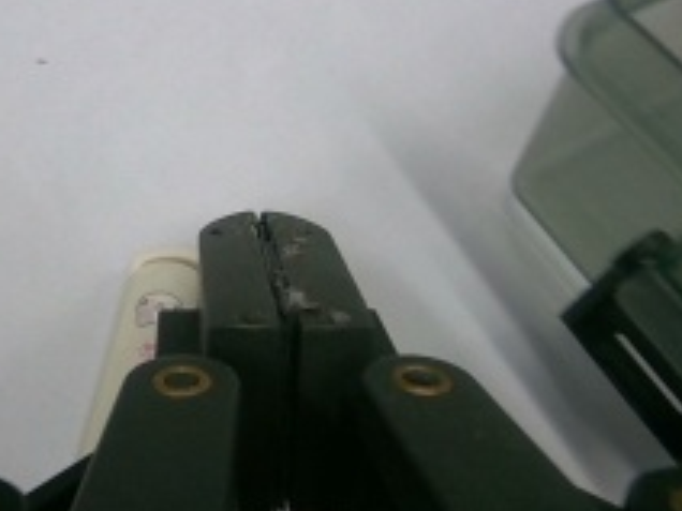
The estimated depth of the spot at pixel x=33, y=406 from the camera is 10.0 centimetres.
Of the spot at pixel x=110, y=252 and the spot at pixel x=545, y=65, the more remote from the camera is the spot at pixel x=545, y=65.
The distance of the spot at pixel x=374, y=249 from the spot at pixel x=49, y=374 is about 5.6 centimetres.
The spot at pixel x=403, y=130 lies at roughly 12.8 centimetres from the camera.
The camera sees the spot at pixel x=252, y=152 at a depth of 12.4 centimetres.
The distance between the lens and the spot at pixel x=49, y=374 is 10.3 centimetres.
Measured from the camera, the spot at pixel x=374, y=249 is 11.7 centimetres away.
